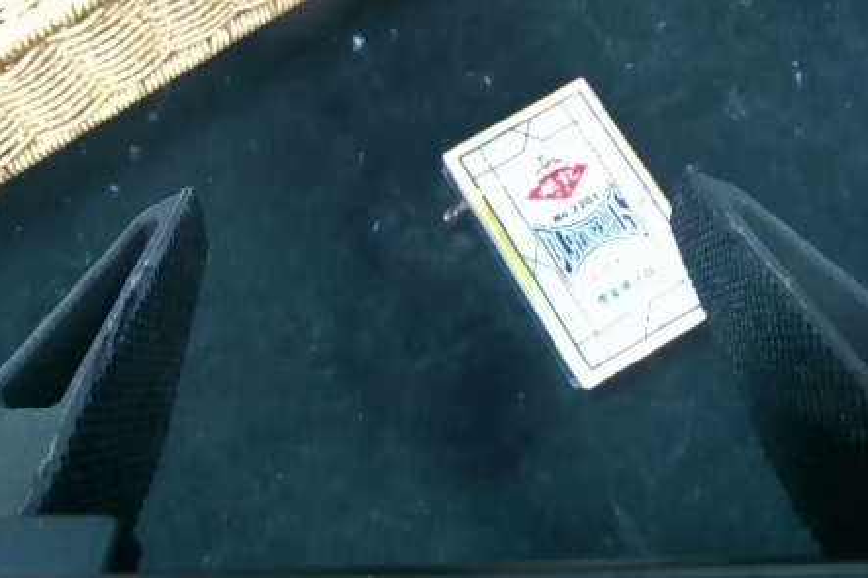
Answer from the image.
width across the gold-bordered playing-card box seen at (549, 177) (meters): 0.062
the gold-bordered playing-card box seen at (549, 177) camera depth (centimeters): 22.9
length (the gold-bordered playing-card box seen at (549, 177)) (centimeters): 9.6
